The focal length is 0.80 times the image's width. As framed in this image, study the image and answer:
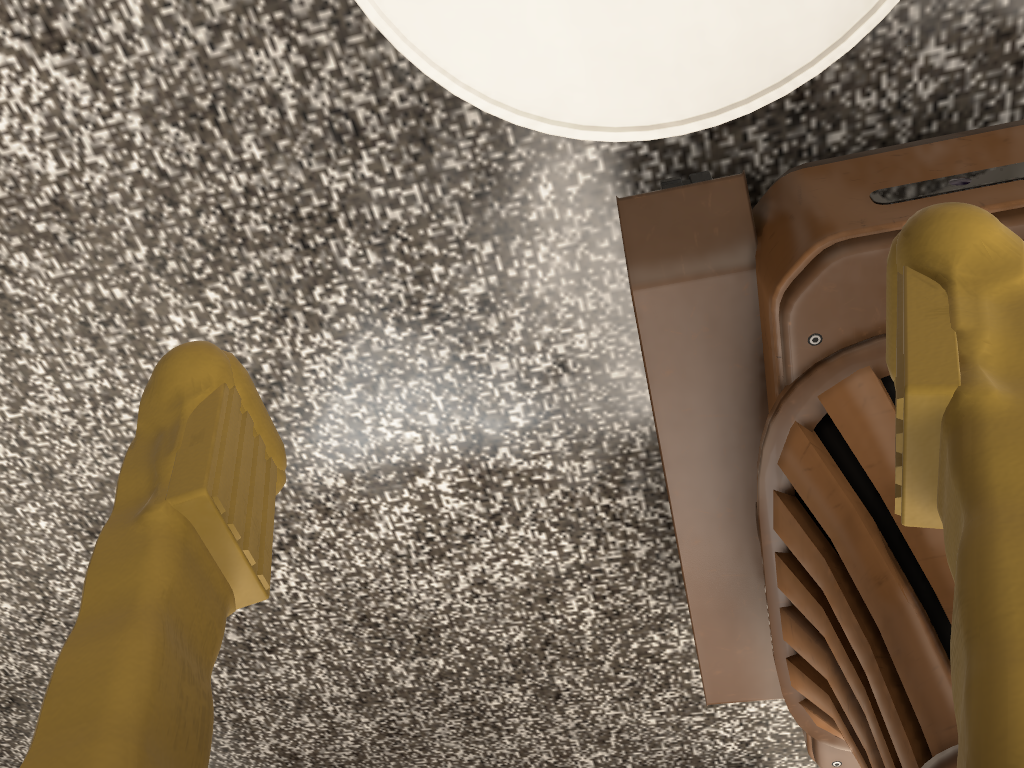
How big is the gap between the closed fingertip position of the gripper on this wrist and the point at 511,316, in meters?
0.593

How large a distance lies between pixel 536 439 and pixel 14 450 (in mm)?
547

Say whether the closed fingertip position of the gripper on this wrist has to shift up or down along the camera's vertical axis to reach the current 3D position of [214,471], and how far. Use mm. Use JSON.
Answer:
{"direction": "down", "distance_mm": 17}

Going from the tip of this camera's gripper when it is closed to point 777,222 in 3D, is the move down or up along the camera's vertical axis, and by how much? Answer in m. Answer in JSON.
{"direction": "up", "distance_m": 0.098}

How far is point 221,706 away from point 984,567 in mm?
1187

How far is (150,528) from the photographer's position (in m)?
0.105

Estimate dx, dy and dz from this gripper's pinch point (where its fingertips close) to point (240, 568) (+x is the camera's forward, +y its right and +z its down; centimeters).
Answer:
(-2.1, -4.5, 3.1)

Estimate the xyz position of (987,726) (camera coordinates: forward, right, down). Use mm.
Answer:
(61, 35, 25)

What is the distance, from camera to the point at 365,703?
107.0 cm

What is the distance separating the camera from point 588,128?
1.273 feet

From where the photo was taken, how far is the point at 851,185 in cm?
51.7

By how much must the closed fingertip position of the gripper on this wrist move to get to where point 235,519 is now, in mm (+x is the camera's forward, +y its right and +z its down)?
(-23, -45, 24)

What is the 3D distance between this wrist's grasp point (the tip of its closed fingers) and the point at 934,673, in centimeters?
38.6

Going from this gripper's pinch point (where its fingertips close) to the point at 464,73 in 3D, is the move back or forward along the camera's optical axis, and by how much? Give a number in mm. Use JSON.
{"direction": "forward", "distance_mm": 243}

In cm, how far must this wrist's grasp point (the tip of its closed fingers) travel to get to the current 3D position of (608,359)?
61.3

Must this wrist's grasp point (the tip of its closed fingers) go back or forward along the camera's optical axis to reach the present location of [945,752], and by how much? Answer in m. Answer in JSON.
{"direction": "forward", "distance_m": 0.252}

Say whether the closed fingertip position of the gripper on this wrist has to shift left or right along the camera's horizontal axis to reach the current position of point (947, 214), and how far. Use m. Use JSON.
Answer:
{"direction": "right", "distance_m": 0.051}

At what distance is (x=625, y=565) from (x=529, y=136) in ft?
1.566

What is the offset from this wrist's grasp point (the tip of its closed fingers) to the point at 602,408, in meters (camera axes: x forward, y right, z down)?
(0.639, 0.078, 0.029)

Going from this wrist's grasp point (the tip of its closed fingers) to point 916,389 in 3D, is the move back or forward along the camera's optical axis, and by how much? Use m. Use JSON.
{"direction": "back", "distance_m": 0.045}
